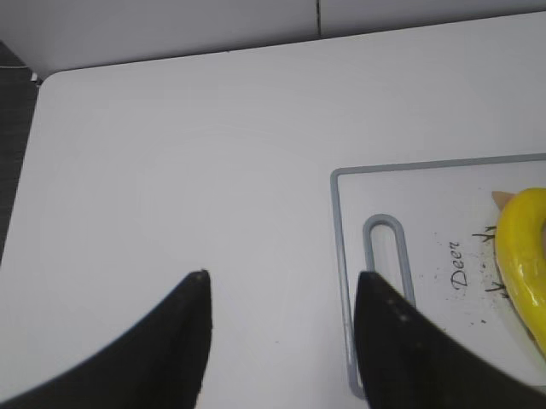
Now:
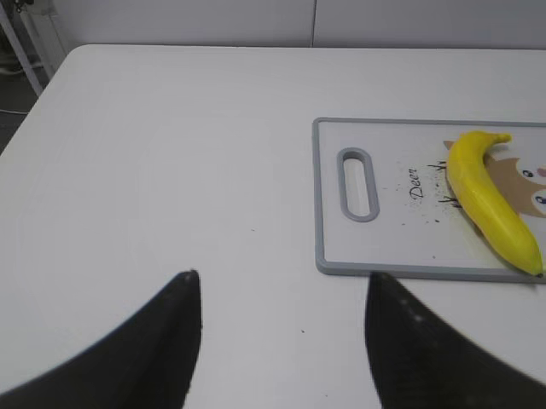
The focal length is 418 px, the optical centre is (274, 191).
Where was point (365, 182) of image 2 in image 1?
[398, 266]
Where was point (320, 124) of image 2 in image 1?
[339, 178]
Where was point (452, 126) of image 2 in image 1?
[503, 164]
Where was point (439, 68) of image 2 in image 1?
[488, 57]
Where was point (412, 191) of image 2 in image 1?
[454, 277]
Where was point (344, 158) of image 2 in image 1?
[371, 228]
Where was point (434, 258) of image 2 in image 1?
hidden
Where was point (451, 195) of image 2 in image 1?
[500, 281]
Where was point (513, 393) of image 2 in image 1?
on the gripper
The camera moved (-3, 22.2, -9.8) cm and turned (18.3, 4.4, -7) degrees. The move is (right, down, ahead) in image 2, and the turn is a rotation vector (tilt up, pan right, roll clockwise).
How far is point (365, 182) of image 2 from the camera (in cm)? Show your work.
In image 1: (398, 266)
Lens distortion: small
Without the rotation = (398, 266) rotated by (-18.3, -4.4, 7) degrees = (357, 429)
Parallax in y = 429 - 182 = 247 px
Pixels from centre = 429 - 191 = 238 px
Depth = (focal length * move down - pixels from centre * move ahead) / parallax = (418 * 22.2 - 238 * (-9.8)) / 247 = (9279.6 - (-2332.4)) / 247 = 11612 / 247 = 47.0 cm
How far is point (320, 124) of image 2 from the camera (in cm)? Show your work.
In image 1: (339, 178)
Lens distortion: small
Without the rotation = (339, 178) rotated by (-18.3, -4.4, 7) degrees = (301, 321)
Parallax in y = 321 - 124 = 197 px
Pixels from centre = 321 - 191 = 130 px
Depth = (focal length * move down - pixels from centre * move ahead) / parallax = (418 * 22.2 - 130 * (-9.8)) / 197 = (9279.6 - (-1274)) / 197 = 10553.6 / 197 = 53.6 cm
